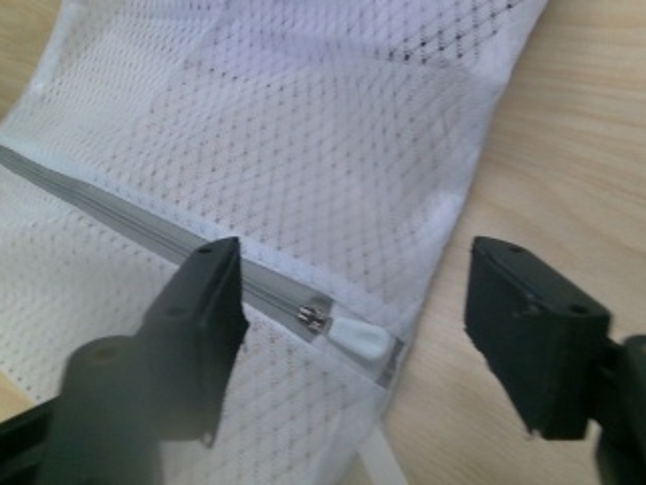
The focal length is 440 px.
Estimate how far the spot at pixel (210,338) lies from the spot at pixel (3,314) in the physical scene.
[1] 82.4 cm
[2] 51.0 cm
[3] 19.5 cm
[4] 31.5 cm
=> [3] 19.5 cm
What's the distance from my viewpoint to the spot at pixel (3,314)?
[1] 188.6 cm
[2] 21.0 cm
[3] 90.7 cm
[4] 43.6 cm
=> [2] 21.0 cm
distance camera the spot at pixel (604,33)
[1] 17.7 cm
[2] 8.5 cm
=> [1] 17.7 cm
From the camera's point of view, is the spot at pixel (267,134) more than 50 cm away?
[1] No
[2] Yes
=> [1] No
